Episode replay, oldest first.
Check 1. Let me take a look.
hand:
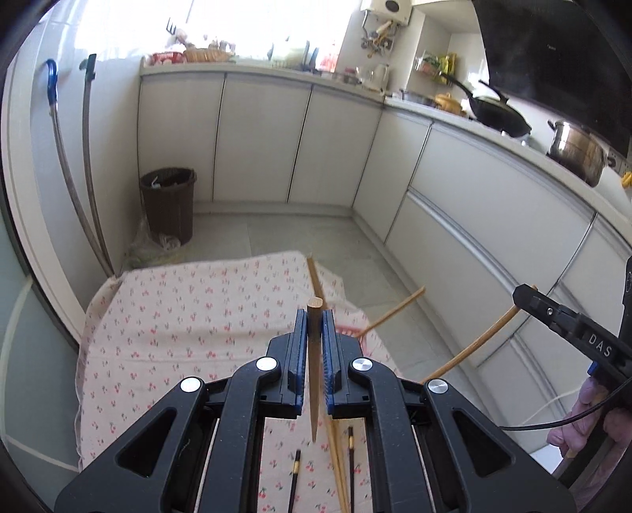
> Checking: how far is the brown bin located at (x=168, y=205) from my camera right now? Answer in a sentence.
From where the picture was taken, the brown bin located at (x=168, y=205) is about 31.7 in away.
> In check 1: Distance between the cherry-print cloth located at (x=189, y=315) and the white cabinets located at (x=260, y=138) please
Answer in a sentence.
The direct distance between the cherry-print cloth located at (x=189, y=315) and the white cabinets located at (x=260, y=138) works out to 35.4 in.
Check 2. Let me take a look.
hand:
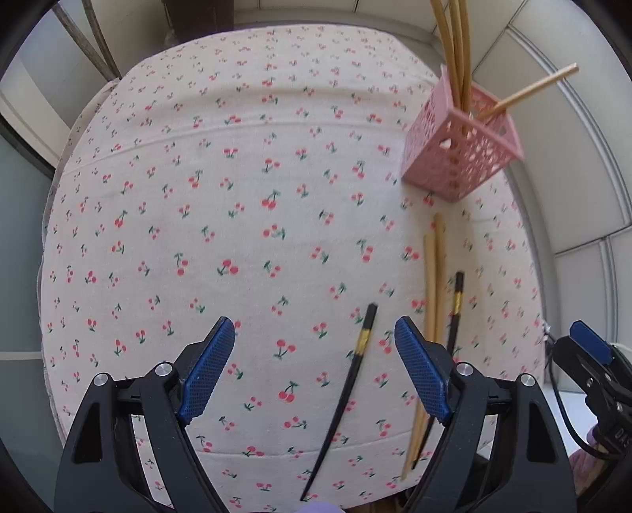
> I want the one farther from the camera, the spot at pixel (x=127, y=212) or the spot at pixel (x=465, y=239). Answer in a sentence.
When the spot at pixel (x=127, y=212) and the spot at pixel (x=465, y=239) are compared by camera distance, the farther is the spot at pixel (x=465, y=239).
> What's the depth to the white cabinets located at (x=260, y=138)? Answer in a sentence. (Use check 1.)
Measured from the camera, the white cabinets located at (x=260, y=138) are 40.4 in away.
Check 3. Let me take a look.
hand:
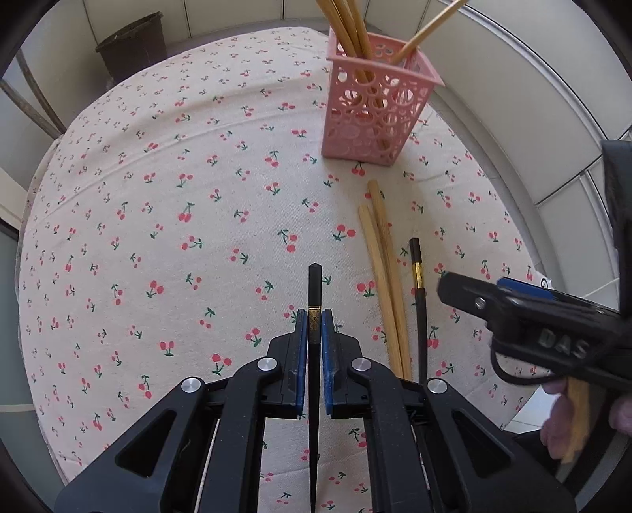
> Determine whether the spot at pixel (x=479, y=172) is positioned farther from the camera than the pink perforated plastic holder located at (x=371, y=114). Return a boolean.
true
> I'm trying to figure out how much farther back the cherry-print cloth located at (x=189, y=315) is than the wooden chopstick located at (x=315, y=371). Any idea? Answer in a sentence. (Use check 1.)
The camera's distance to the cherry-print cloth located at (x=189, y=315) is greater than its distance to the wooden chopstick located at (x=315, y=371) by 11.6 in.
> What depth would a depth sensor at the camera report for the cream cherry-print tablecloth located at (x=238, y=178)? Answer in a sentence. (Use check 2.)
By my estimate, the cream cherry-print tablecloth located at (x=238, y=178) is 7.8 in from the camera.
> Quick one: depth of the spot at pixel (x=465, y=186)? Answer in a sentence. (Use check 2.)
The spot at pixel (x=465, y=186) is at a depth of 7.5 in.
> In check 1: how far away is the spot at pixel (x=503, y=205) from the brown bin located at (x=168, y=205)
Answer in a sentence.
In the real scene, the brown bin located at (x=168, y=205) and the spot at pixel (x=503, y=205) are separated by 46.2 in, point to point.
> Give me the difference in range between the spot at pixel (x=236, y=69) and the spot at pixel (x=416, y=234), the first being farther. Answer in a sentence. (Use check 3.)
Relative to the camera, the spot at pixel (x=236, y=69) is deeper than the spot at pixel (x=416, y=234) by 1.8 in.
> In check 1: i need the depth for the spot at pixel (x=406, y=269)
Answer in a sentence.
Along the camera's viewing axis, the spot at pixel (x=406, y=269) is 40.9 in out.
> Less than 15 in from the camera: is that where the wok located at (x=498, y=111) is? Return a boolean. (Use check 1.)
false
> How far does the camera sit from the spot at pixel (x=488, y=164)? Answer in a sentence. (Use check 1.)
The spot at pixel (x=488, y=164) sits 23.9 in from the camera.
